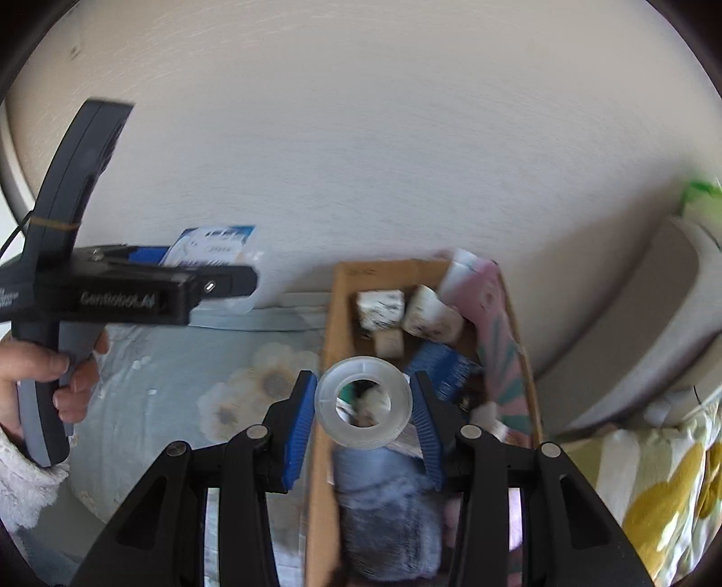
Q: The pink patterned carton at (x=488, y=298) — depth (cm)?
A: 28
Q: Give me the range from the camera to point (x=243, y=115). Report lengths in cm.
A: 20
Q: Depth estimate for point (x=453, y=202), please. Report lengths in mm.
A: 262
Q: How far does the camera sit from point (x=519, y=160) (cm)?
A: 22
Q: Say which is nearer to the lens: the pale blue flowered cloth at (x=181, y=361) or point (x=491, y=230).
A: point (x=491, y=230)
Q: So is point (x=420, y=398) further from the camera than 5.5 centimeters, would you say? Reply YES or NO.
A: YES
